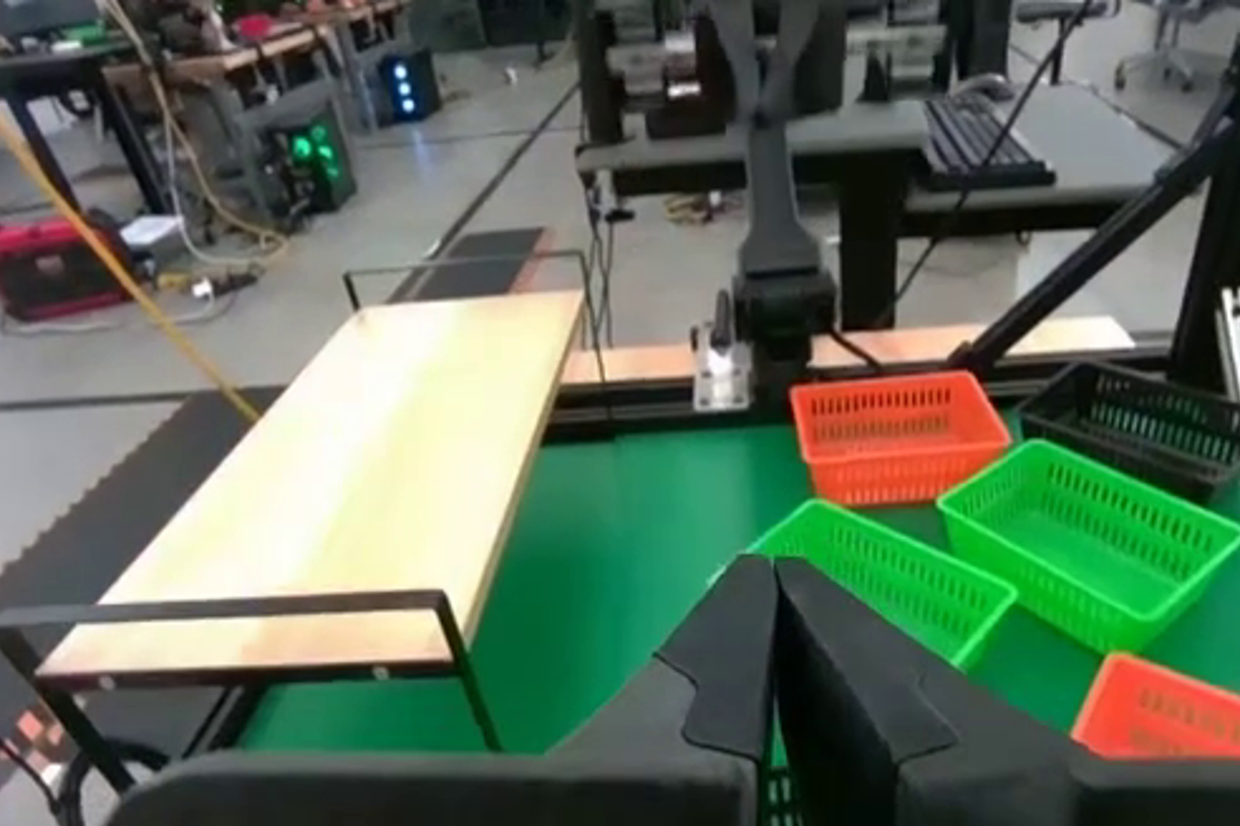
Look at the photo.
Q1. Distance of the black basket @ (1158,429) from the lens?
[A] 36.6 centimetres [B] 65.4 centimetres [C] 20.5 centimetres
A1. B

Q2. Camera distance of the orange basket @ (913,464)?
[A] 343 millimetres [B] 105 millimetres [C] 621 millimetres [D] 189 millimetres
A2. C

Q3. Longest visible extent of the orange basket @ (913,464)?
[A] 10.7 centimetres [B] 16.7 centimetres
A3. B

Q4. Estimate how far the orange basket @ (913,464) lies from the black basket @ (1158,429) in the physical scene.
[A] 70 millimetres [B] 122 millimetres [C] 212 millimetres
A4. C

